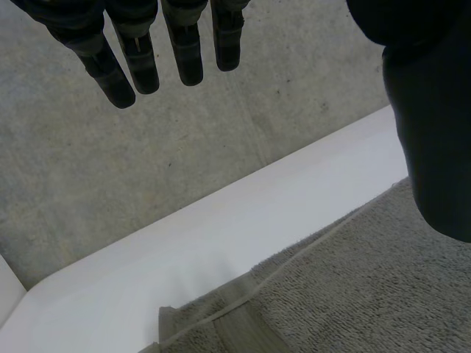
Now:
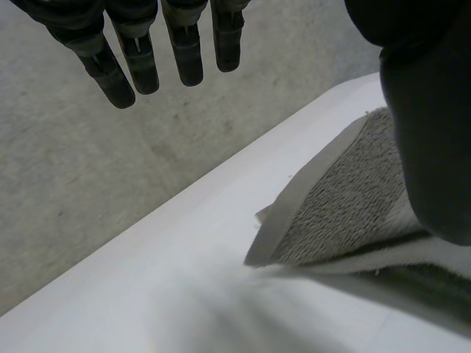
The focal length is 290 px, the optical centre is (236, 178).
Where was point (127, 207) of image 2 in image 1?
[224, 169]
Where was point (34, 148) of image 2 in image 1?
[159, 105]
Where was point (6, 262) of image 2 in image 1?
[126, 197]
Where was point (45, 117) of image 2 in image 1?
[170, 78]
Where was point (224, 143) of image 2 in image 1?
[317, 123]
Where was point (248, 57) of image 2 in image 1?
[354, 41]
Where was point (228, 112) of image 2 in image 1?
[326, 93]
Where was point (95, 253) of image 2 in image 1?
[193, 204]
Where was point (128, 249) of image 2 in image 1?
[227, 203]
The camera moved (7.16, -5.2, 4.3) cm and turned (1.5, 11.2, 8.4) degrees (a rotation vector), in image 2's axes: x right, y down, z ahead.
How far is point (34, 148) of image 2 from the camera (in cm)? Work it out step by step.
Match in image 1: (159, 105)
Lens distortion: small
Corrected for the turn = (159, 105) rotated by (-1.5, -11.2, -8.4) degrees = (85, 125)
Parallax in x = 85 − 34 = 51 px
Pixels from centre = 85 − 236 = -151 px
Depth = (focal length × move right − pixels from centre × move ahead) ÷ parallax = (290 × 7.16 − (-151) × 4.3) ÷ 51 = (2076.4 − (-649.3)) ÷ 51 = 2725.7 ÷ 51 = 53.4 cm
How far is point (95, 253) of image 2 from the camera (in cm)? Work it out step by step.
Match in image 1: (193, 204)
Lens distortion: small
Corrected for the turn = (193, 204) rotated by (-1.5, -11.2, -8.4) degrees = (138, 224)
Parallax in x = 138 − 95 = 43 px
Pixels from centre = 138 − 236 = -98 px
Depth = (focal length × move right − pixels from centre × move ahead) ÷ parallax = (290 × 7.16 − (-98) × 4.3) ÷ 43 = (2076.4 − (-421.4)) ÷ 43 = 2497.8 ÷ 43 = 58.1 cm
